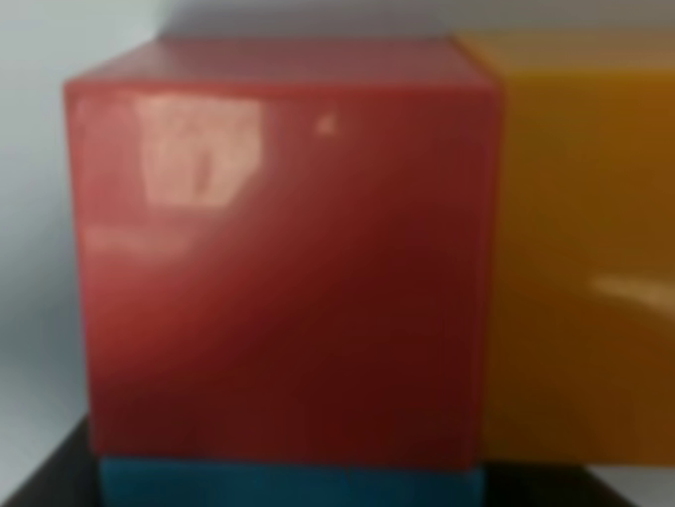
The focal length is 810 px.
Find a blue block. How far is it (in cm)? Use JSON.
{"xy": [290, 499], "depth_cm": 8.8}
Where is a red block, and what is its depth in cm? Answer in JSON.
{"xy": [284, 289], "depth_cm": 8.1}
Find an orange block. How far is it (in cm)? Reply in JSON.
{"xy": [578, 252], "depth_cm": 8.0}
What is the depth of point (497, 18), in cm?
10.6
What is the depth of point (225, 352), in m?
0.083
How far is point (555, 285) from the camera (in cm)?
8.1
